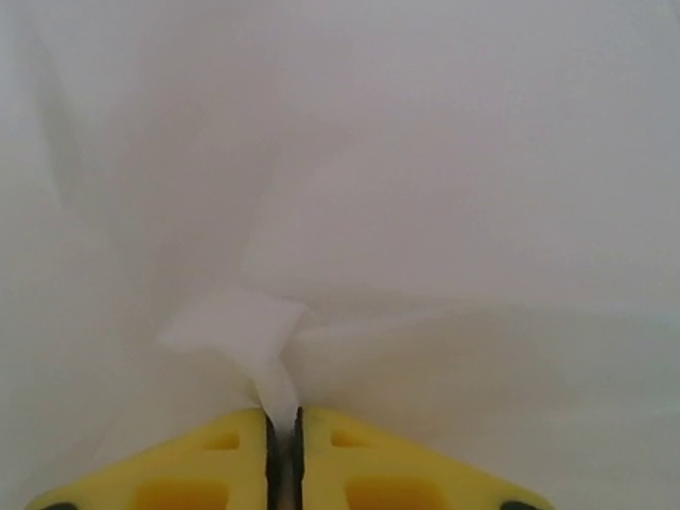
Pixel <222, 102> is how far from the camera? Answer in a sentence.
The distance from the camera to pixel <222, 102> is 0.098 m.
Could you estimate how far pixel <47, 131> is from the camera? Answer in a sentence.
Pixel <47, 131> appears at a camera distance of 0.098 m.
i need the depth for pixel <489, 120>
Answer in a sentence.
From where the picture was taken, pixel <489, 120> is about 0.095 m away.
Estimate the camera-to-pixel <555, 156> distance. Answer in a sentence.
Seen from the camera, pixel <555, 156> lies at a depth of 0.093 m.
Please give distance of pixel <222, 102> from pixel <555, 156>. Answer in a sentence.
The distance from pixel <222, 102> to pixel <555, 156> is 0.053 m.
